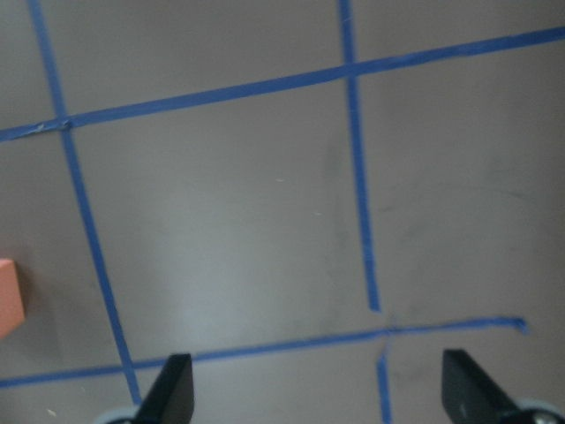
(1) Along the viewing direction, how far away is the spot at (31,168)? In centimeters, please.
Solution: 35.8 centimeters
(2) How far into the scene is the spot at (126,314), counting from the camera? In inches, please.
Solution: 15.3 inches
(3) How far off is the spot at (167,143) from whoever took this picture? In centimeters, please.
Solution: 34.9 centimeters
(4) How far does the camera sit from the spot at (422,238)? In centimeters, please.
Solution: 36.1 centimeters
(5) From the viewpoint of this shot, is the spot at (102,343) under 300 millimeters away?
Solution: no
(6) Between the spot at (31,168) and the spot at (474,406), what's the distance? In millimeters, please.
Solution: 378 millimeters
